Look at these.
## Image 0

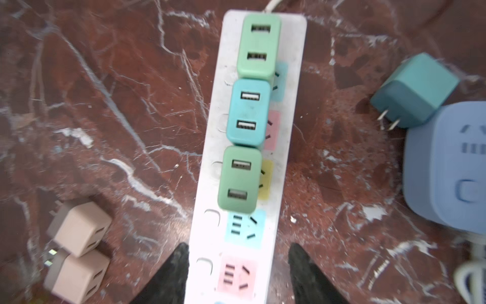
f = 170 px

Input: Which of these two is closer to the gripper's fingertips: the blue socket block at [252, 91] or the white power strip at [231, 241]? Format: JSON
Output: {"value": "white power strip"}
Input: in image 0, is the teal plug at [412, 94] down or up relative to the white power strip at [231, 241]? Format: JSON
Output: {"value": "up"}
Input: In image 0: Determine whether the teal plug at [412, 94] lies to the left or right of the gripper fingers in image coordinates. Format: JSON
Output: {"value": "right"}
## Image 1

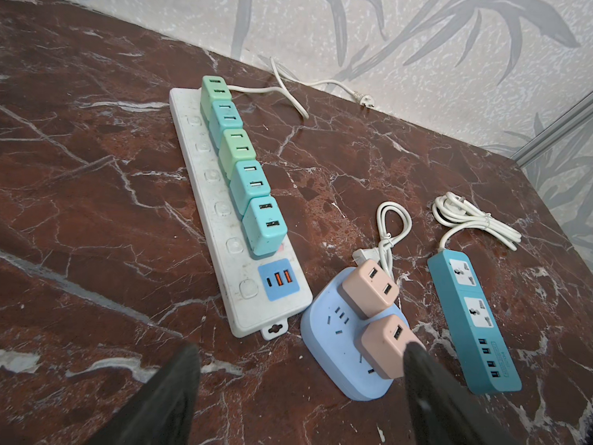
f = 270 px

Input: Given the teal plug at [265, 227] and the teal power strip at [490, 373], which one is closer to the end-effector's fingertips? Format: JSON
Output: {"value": "teal plug"}
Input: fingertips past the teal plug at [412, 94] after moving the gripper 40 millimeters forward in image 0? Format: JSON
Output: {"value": false}
